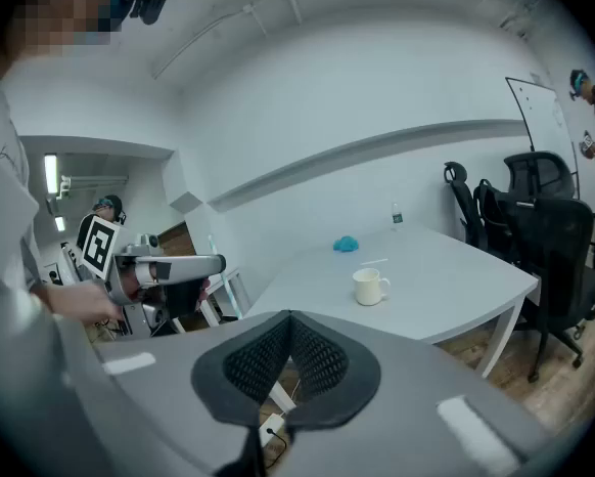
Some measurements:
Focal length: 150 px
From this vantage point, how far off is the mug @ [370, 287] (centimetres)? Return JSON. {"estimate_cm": 42.4}
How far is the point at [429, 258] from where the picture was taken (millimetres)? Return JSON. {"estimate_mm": 537}
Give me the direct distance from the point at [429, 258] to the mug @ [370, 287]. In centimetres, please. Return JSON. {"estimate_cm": 36.4}
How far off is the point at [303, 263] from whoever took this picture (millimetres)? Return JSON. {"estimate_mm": 1016}
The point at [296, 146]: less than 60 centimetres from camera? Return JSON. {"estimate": false}
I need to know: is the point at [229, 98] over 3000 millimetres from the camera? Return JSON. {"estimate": false}
